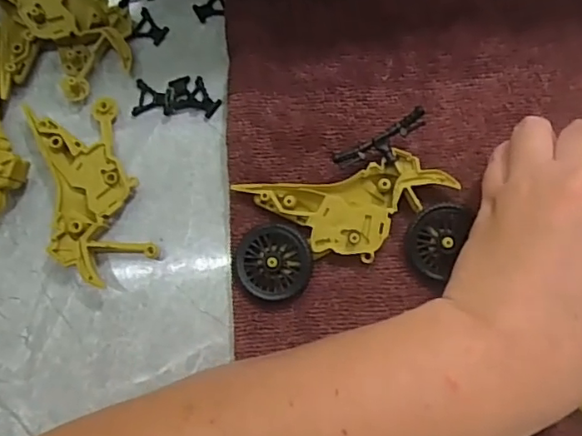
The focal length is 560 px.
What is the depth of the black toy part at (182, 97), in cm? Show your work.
Endpoints: (138, 98), (221, 101)
Physical span ≈ 4.5 cm
Span in pixels = √((221 - 138)² + (101 - 98)²) = 83 px
Depth = focal length · physical span / span in pixels = 560 · 4.5 / 83 = 30.4 cm
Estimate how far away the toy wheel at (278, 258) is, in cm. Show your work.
Endpoints: (234, 261), (313, 262)
Physical span ≈ 3.9 cm
Span in pixels = √((313 - 234)² + (262 - 261)²) = 79 px
Depth = focal length · physical span / span in pixels = 560 · 3.9 / 79 = 27.6 cm
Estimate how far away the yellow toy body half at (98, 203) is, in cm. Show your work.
Endpoints: (49, 118), (100, 288)
Physical span ≈ 9.3 cm
Span in pixels = √((100 - 49)² + (288 - 118)²) = 177 px
Depth = focal length · physical span / span in pixels = 560 · 9.3 / 177 = 29.4 cm
